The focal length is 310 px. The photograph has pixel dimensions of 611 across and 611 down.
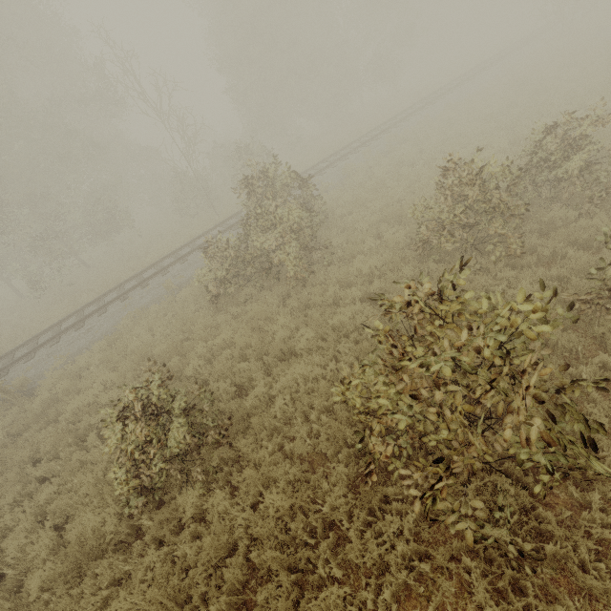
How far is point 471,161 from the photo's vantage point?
22.5 feet

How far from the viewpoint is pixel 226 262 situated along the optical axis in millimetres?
10227

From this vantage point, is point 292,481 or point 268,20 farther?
point 268,20

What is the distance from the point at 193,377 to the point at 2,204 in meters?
17.1

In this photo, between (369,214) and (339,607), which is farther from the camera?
(369,214)

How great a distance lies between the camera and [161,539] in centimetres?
550

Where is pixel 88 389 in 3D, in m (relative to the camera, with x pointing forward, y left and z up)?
(9.66, 6.87, -2.67)

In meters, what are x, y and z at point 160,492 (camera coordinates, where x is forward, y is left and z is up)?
(5.85, 2.77, -3.57)

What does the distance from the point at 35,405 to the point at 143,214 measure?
28.2 metres

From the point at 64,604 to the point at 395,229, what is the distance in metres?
11.6

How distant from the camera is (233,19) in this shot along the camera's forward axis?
76.6 feet

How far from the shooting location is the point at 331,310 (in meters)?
8.30

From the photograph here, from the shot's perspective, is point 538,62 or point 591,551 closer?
point 591,551

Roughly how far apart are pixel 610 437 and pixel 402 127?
67.2ft

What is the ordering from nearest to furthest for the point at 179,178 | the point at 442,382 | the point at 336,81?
1. the point at 442,382
2. the point at 179,178
3. the point at 336,81

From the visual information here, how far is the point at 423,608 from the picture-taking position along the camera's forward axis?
3.70 metres

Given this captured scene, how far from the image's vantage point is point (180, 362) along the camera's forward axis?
351 inches

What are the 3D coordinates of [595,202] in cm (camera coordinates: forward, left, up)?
(734, -697, 247)

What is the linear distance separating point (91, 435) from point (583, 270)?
469 inches

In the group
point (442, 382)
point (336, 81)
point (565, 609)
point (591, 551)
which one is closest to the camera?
point (442, 382)

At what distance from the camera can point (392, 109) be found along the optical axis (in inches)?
1032

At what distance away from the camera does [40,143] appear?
18.2 m
